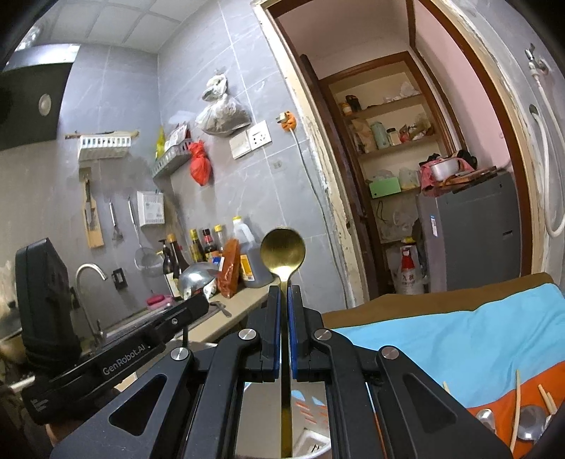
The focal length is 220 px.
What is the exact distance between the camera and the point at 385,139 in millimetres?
1554

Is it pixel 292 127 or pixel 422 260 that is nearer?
pixel 292 127

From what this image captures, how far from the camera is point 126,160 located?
791 mm

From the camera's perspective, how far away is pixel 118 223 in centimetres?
73.3

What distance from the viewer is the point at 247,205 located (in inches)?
30.87

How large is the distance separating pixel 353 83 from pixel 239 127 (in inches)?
61.95

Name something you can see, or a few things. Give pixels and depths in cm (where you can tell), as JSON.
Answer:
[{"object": "blue cloth", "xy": [459, 339]}, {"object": "gold spoon", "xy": [282, 252], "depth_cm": 12.6}]

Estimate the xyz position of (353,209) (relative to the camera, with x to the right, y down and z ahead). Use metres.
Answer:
(0.250, -0.091, 0.703)

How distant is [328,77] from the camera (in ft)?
5.105

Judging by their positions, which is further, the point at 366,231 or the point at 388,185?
the point at 388,185

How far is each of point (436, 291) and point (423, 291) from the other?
1.259ft

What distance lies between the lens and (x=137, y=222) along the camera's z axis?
2.665 feet

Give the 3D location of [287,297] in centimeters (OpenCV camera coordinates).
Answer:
(0.4, 3.2, 11.2)

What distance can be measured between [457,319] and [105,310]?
1024mm

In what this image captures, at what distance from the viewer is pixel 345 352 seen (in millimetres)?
66

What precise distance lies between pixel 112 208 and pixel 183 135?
1.464 ft

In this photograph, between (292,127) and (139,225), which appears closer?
(292,127)

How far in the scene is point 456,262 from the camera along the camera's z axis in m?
0.739
